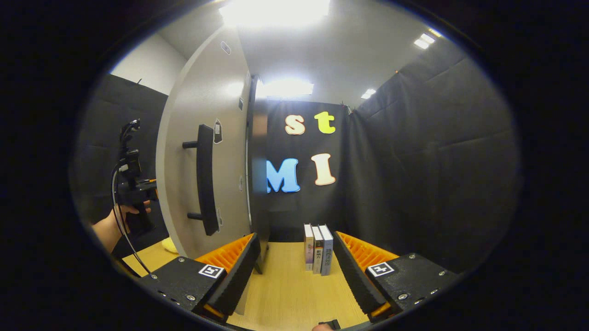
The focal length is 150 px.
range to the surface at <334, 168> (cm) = 111.6
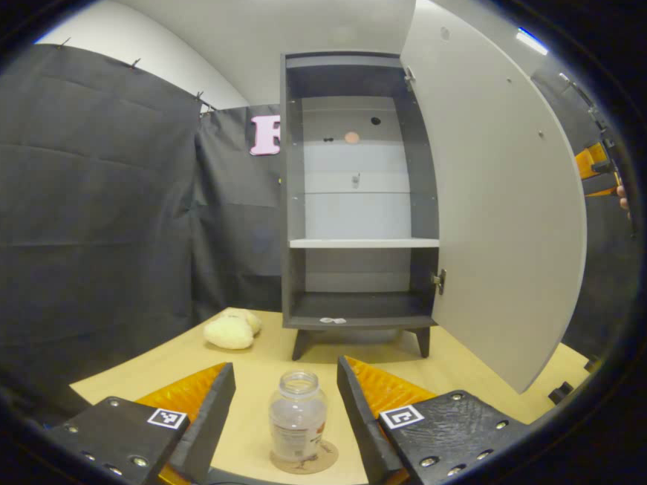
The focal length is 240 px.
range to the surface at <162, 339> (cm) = 89.4
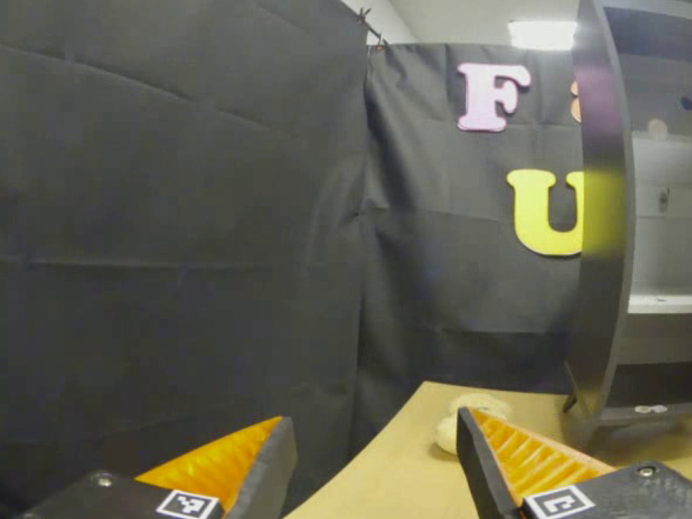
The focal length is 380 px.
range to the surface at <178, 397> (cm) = 77.5
